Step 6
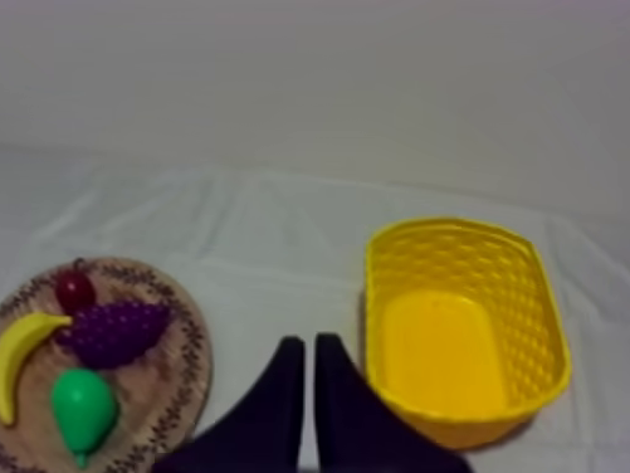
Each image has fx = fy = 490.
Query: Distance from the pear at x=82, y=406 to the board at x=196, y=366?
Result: 0.123 m
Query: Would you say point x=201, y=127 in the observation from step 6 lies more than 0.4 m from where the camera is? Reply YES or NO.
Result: YES
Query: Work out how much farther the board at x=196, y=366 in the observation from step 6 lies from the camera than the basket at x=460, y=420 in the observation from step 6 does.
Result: 0.129 m
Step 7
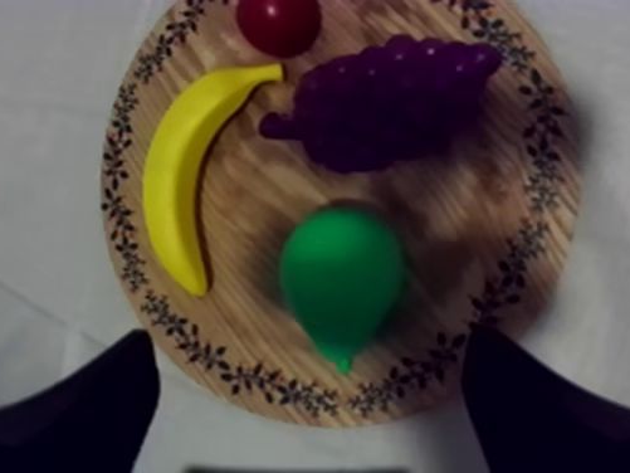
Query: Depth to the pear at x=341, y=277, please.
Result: 0.225 m
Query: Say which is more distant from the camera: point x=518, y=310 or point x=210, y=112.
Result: point x=210, y=112
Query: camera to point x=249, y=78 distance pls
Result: 0.276 m
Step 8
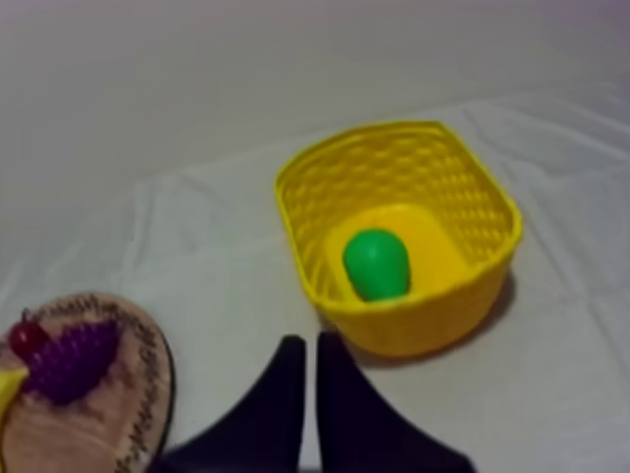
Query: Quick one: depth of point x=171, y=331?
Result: 0.478 m
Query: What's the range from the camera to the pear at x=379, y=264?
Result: 0.412 m
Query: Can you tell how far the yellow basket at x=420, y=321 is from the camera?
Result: 0.345 m
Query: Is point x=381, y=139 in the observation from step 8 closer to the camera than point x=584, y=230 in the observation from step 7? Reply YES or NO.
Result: NO
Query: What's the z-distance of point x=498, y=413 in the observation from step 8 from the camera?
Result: 0.350 m
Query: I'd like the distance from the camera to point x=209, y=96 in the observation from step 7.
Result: 0.274 m
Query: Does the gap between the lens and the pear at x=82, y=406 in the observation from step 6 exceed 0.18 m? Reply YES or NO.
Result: YES
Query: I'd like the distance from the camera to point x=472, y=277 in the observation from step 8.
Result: 0.326 m
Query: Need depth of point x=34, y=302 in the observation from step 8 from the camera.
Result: 0.553 m
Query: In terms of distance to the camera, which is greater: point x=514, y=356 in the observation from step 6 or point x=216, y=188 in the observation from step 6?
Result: point x=216, y=188 in the observation from step 6
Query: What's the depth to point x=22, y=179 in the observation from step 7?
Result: 0.371 m
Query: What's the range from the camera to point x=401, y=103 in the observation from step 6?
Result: 0.598 m
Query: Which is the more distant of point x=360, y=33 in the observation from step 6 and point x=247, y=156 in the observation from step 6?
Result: point x=247, y=156 in the observation from step 6
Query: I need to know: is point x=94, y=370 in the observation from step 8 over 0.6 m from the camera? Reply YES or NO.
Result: NO
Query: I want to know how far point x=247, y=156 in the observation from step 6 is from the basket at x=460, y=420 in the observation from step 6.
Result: 0.483 m
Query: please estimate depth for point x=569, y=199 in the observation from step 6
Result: 0.635 m
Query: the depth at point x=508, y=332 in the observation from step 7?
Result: 0.239 m
